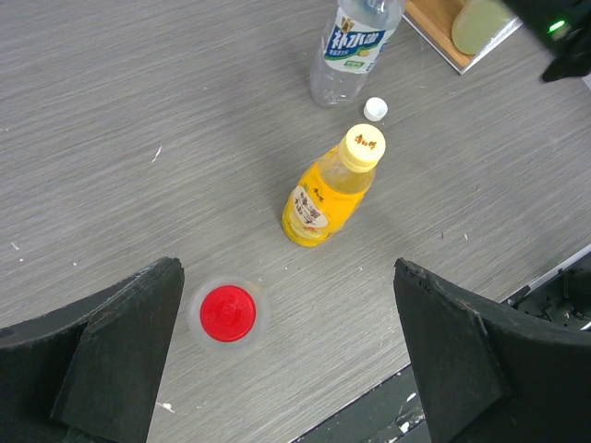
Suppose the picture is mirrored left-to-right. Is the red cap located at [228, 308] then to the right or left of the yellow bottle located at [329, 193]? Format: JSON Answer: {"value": "right"}
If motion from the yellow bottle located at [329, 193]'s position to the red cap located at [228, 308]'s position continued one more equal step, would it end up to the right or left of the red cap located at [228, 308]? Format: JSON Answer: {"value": "left"}
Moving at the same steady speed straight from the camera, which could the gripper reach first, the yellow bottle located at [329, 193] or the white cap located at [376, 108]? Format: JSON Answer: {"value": "the yellow bottle"}
